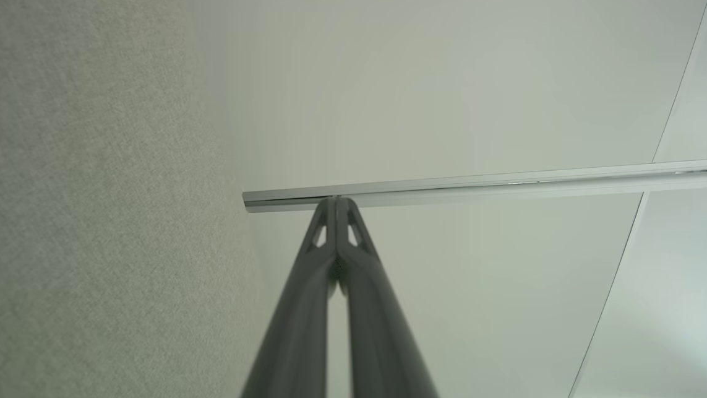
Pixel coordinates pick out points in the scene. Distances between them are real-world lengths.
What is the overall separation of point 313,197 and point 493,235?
1.589 ft

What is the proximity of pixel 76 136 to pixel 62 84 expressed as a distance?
0.030 metres

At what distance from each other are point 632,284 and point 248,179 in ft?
3.597

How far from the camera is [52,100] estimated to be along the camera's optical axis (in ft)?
0.502

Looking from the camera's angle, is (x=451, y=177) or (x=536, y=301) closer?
(x=451, y=177)

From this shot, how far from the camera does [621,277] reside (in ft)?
2.822

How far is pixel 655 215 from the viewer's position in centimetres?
77.0

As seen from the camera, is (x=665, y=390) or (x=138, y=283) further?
(x=665, y=390)

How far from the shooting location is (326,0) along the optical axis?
57.3 centimetres

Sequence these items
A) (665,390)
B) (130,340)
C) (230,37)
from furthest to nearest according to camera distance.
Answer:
(665,390) → (230,37) → (130,340)

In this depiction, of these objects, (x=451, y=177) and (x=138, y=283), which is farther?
(x=451, y=177)

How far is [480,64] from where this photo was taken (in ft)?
2.056

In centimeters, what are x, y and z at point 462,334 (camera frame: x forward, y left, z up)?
(99.2, -34.4, -43.0)

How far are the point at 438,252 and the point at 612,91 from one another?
53.7cm

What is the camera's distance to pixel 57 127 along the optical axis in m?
0.156

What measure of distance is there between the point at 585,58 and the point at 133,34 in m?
0.781

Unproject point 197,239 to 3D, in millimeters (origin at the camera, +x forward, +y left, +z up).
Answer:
(291, 151, -39)

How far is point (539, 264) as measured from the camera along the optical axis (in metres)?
0.862

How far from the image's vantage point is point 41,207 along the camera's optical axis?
5.74 inches

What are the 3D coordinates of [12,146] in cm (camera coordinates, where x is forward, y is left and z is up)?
(13.2, 16.3, 2.5)

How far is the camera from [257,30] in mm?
596

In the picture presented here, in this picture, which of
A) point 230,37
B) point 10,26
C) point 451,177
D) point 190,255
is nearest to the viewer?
point 10,26

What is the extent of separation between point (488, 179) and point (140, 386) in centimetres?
74.3
